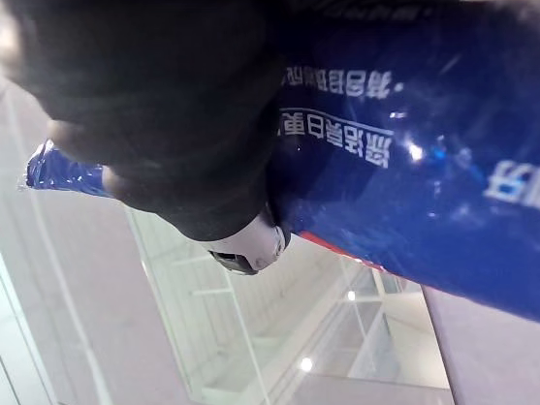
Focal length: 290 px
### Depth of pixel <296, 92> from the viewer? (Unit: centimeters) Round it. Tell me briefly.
8 cm or so.

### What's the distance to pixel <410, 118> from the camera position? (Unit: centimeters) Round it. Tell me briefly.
Somewhere near 7 cm.

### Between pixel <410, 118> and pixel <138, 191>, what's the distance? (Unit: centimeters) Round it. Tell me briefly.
It's about 7 cm.

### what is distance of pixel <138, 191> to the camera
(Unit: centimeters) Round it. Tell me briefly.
About 8 cm.

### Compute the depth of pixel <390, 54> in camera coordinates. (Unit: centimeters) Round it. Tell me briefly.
That's 6 cm.

